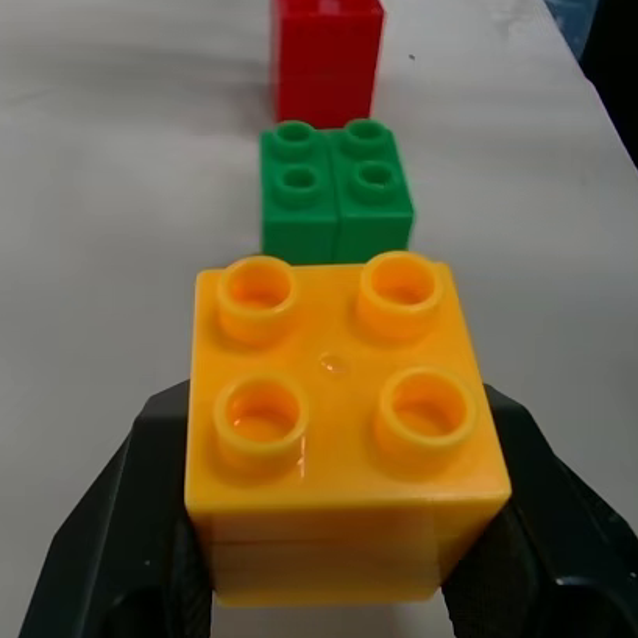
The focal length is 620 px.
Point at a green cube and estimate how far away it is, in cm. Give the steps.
Pixel: (372, 189)
Edge pixels: (335, 191), (405, 188)
Size in the image = √((405 − 335)² + (191 − 188)²) = 70 px
True size ≈ 1.6 cm
Distance = focal length × true size ÷ size in the image = 620 × 1.6 ÷ 70 = 14.2 cm
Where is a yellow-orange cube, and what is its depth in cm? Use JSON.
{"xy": [347, 476], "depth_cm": 6.4}
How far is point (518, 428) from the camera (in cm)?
7.6
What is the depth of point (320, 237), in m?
0.139
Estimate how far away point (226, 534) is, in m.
0.068
